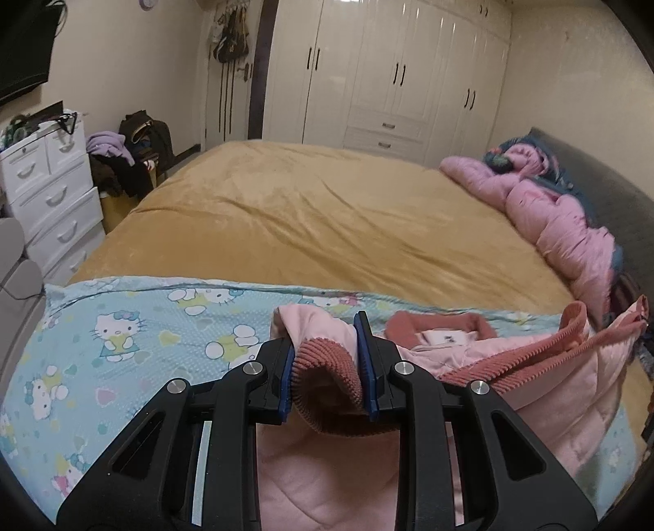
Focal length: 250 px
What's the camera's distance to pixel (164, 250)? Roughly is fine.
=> About 46 centimeters.
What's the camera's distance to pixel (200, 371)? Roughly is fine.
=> About 29 centimeters.
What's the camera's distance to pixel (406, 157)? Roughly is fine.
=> About 230 centimeters.
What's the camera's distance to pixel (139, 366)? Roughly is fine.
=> About 26 centimeters.
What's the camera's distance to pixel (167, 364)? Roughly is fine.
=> About 28 centimeters.
